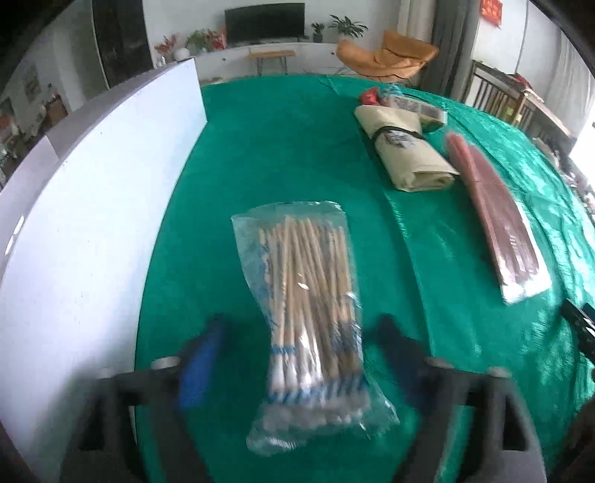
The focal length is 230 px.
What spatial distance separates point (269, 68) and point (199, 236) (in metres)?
2.662

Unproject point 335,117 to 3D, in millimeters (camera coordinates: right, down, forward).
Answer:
(45, -177, 255)

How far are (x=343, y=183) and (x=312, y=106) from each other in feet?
0.582

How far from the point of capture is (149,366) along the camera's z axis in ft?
0.347

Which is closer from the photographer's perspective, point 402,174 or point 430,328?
point 430,328

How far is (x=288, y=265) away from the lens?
115 millimetres

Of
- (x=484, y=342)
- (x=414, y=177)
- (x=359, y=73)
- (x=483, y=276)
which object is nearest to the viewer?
(x=484, y=342)

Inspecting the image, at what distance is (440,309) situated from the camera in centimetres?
12.6

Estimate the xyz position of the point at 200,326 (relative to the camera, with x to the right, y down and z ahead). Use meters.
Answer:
(-0.059, 0.042, 0.122)

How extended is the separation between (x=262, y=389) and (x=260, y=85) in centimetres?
45.3

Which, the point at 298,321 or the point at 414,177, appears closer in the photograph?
the point at 298,321

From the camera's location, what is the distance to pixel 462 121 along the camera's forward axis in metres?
0.309

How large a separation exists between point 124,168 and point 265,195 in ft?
0.359

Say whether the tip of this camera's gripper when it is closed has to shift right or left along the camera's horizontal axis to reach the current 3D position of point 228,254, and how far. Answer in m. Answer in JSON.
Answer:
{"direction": "left", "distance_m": 0.047}

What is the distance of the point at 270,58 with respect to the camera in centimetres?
177.3

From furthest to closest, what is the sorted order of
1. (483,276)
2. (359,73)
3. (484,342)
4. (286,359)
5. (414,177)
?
(359,73)
(414,177)
(483,276)
(484,342)
(286,359)

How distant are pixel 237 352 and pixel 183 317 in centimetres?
4.1

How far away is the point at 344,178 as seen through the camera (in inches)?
7.37

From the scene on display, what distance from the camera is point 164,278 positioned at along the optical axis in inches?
5.40

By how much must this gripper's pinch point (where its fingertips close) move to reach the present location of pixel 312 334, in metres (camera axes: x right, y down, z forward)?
(0.005, 0.000, -0.036)

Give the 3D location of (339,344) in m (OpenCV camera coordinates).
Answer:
(0.017, 0.039, 0.092)

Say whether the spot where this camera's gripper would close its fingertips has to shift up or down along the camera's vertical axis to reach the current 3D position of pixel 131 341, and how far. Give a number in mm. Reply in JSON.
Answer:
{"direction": "down", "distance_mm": 20}

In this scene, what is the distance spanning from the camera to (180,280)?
13.7 cm

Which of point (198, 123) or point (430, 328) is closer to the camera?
point (430, 328)

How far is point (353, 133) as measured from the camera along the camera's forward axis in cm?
23.3

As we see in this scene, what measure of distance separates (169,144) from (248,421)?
0.728 ft

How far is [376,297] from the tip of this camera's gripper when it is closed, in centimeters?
4.7
